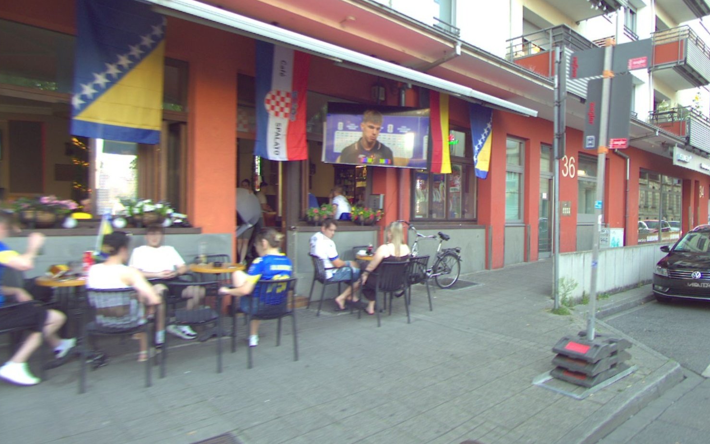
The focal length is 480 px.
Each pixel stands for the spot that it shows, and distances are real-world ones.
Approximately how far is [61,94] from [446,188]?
686 centimetres

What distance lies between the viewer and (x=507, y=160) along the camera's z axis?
11080 millimetres

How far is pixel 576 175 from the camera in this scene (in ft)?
43.1

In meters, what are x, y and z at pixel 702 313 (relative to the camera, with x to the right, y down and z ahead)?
(5.73, 1.45, 7.49)

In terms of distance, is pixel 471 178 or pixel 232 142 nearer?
pixel 232 142

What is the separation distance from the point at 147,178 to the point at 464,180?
21.3ft

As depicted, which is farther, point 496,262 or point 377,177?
point 496,262

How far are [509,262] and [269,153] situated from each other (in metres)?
6.79

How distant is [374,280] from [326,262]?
2.48ft

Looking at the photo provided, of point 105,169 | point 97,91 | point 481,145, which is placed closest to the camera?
point 97,91

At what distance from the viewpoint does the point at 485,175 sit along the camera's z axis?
9.71m

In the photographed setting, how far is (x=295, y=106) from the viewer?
22.7 feet

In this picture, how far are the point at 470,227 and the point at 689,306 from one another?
4.22m

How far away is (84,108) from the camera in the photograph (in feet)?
17.1

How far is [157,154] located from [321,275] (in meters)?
2.61

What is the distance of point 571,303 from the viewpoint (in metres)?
7.89

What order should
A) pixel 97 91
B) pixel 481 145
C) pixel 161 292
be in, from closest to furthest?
pixel 161 292, pixel 97 91, pixel 481 145

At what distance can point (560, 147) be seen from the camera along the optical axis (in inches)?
269

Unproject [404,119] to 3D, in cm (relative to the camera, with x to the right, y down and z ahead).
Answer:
(82, -160, 771)

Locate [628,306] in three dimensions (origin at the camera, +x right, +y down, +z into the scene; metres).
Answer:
(4.97, 1.47, 8.33)

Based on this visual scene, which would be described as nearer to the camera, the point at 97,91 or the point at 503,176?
the point at 97,91

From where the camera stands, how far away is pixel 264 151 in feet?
21.5

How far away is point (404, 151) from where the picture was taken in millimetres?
7744
